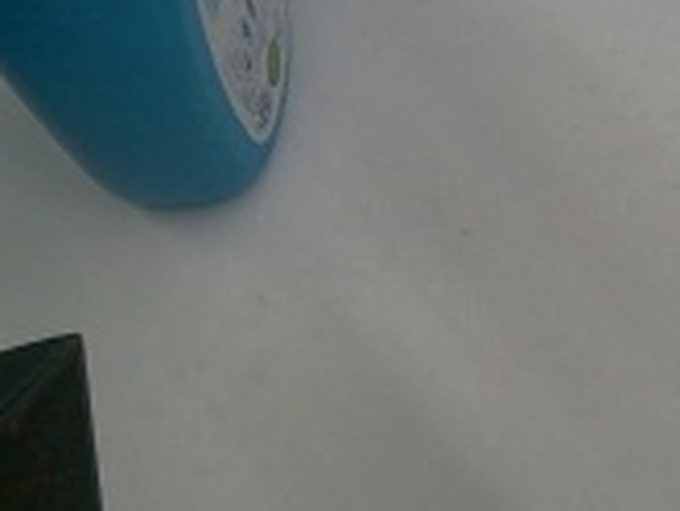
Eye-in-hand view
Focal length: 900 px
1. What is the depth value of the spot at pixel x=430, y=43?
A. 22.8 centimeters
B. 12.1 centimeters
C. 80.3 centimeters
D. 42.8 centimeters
A
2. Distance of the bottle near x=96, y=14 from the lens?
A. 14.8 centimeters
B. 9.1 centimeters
A
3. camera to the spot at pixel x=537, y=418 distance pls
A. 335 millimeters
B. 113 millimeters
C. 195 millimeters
C
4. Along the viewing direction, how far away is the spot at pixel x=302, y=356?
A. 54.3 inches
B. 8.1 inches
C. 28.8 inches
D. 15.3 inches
B
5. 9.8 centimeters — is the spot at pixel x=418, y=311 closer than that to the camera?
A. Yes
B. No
B
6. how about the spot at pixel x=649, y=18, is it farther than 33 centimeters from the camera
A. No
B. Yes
A
